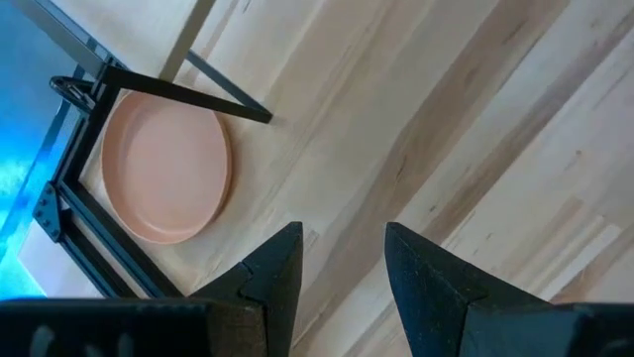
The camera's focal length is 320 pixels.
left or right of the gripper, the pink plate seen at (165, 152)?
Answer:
Left
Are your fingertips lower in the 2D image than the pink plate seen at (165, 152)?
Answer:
Yes
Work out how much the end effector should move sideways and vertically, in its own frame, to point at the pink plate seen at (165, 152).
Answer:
Left 194 millimetres, down 41 millimetres
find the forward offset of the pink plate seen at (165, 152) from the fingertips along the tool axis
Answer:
About 272 millimetres
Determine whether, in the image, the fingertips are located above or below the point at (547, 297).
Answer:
Above
